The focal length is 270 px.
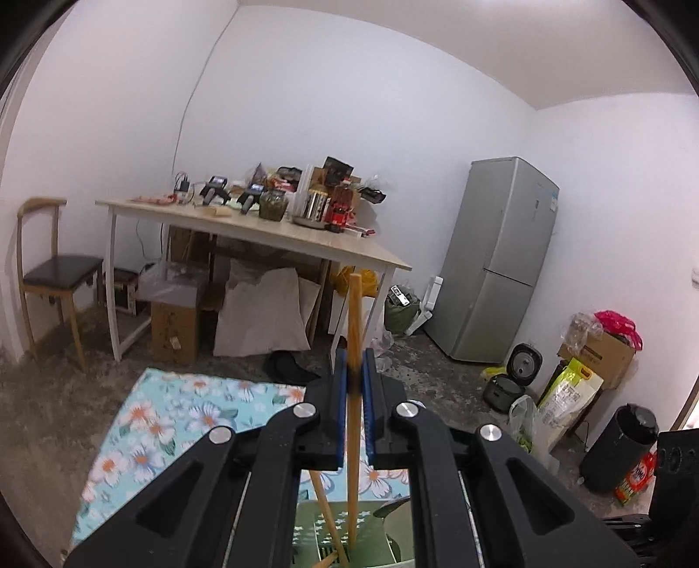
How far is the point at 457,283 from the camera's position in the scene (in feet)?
6.745

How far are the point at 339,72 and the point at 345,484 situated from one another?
2509 millimetres

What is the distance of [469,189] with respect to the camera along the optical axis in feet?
6.790

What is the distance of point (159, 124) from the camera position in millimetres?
1526

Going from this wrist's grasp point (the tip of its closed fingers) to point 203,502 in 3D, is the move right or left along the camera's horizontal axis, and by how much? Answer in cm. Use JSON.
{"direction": "left", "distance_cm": 3.4}

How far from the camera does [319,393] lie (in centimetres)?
9.2

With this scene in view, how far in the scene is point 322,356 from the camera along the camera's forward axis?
1556mm

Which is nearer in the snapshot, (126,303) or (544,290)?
(126,303)

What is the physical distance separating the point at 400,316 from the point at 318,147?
1450 millimetres

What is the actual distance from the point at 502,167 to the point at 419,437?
2220 mm

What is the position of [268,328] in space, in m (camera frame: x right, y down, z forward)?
(-0.422, 0.177, 1.355)

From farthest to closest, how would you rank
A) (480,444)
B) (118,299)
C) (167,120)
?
(167,120), (118,299), (480,444)

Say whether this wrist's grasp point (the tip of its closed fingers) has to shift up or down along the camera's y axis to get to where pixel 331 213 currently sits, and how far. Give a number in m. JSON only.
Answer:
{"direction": "up", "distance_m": 0.427}

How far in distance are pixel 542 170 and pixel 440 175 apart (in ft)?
3.654

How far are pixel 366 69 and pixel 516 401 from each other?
2.583m

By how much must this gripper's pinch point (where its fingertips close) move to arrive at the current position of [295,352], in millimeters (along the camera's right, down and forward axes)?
(-312, 296, 1361)

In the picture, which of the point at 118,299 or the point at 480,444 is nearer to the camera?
the point at 480,444

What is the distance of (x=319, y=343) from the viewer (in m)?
1.662

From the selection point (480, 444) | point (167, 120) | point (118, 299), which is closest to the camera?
point (480, 444)

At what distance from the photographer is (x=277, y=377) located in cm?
125.9

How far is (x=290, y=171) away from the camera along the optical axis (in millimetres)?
1777

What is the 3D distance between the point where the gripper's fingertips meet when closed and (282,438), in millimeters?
67

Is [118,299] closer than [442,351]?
Yes

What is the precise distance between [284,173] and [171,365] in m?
1.450

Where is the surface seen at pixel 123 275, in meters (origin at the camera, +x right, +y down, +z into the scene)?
(-1.455, -0.124, 1.276)

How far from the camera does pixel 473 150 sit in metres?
2.026

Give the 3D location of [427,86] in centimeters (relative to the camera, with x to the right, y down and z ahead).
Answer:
(69.2, -185.4, 179.4)
